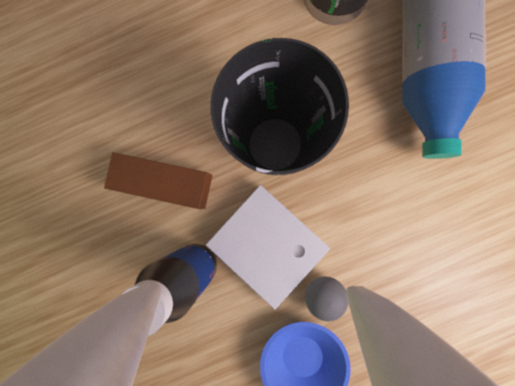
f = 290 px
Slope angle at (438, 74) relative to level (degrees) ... 33 deg
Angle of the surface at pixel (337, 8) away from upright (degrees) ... 0 deg
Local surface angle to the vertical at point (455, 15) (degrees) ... 78 deg
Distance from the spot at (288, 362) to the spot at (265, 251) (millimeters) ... 114 millimetres
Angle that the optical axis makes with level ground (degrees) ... 87 deg
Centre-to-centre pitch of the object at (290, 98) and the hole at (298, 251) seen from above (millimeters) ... 107 millimetres
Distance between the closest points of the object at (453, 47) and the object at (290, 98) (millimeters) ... 91 millimetres
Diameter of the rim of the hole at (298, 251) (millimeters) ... 12 millimetres
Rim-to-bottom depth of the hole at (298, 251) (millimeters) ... 4 millimetres
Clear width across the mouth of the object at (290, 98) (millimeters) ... 81 millimetres
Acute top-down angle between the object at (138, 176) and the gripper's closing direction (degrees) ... 11 deg
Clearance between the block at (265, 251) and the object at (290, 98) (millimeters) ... 14 millimetres
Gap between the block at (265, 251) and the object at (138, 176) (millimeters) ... 27 millimetres
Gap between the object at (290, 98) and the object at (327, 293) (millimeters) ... 105 millimetres
